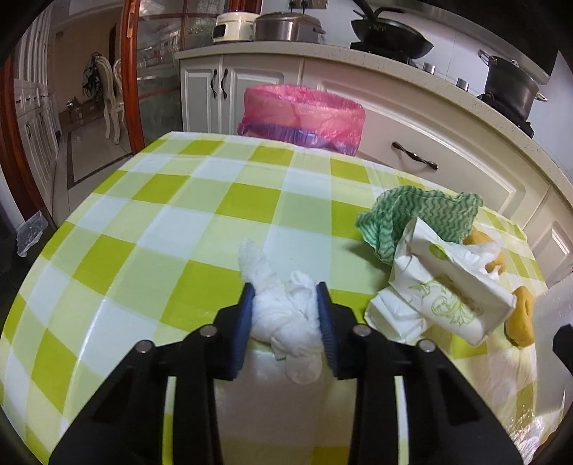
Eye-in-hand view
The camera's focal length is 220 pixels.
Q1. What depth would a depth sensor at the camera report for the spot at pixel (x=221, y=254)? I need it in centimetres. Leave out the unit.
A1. 17.1

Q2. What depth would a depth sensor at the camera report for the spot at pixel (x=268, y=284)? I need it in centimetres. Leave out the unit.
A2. 12.6

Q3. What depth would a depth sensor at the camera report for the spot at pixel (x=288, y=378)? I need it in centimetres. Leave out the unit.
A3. 11.2

